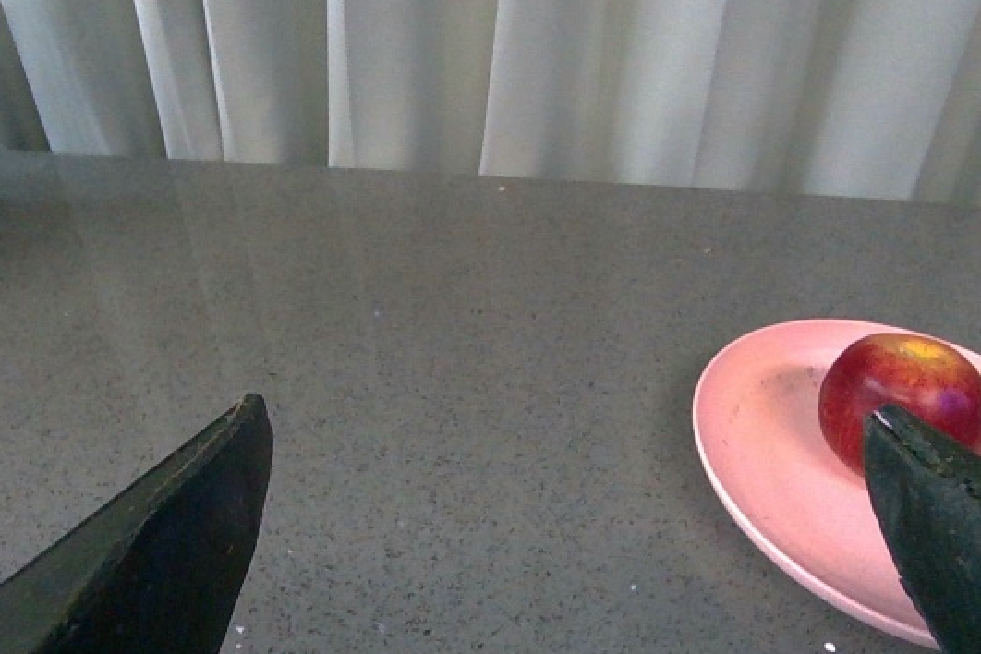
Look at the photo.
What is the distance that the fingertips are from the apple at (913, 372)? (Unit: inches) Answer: About 13.2 inches from the apple at (913, 372).
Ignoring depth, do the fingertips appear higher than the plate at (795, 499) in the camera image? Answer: Yes.
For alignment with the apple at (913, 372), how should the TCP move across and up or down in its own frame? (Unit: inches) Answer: You'd move 8.0 inches to the right and 6.2 inches down.
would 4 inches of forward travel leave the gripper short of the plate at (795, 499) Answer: Yes
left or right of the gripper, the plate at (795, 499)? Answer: My answer: right.
